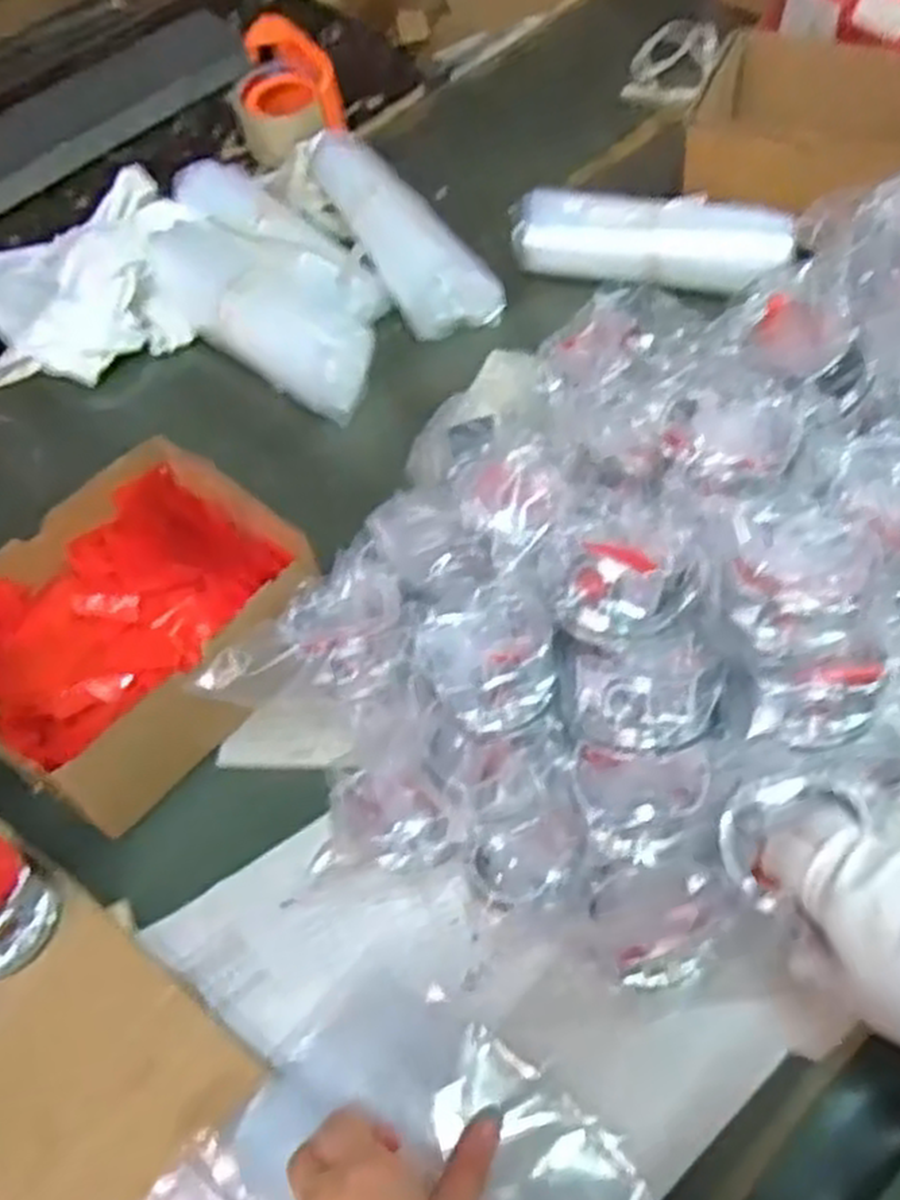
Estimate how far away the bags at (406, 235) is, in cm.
79.7
